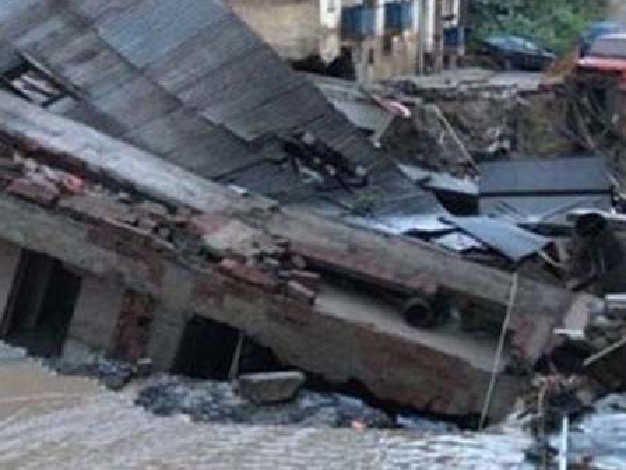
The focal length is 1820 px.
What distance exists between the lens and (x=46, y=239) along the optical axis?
15.8 meters

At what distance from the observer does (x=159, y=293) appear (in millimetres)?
15612

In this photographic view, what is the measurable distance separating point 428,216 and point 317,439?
8.18 metres

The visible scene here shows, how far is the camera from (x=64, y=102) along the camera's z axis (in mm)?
19854

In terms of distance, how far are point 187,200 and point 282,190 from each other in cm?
338

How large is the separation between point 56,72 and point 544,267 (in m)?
5.82

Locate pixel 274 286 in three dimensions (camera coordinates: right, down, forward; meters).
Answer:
(-0.33, 0.43, 15.34)

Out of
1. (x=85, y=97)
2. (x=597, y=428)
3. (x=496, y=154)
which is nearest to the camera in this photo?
(x=597, y=428)

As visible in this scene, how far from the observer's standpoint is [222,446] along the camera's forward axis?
12290mm

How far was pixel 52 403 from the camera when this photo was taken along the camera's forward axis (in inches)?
519

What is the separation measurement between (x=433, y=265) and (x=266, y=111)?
5.60 metres

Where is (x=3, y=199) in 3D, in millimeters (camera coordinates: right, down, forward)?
(-2723, -314, 15892)

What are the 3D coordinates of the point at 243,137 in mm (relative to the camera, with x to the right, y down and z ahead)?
(-776, -1087, 20367)

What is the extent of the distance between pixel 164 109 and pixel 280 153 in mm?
1401

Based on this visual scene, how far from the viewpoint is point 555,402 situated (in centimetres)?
1332

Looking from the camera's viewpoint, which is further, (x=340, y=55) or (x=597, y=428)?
(x=340, y=55)

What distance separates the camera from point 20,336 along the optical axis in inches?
660

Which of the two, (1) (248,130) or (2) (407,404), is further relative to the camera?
(1) (248,130)

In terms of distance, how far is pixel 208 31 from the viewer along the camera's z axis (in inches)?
846

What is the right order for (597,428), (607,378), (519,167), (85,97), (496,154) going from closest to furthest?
(597,428) < (607,378) < (85,97) < (519,167) < (496,154)

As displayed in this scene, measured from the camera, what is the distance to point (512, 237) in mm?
19373

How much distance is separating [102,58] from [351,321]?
675 centimetres

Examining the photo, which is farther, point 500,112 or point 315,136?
point 500,112
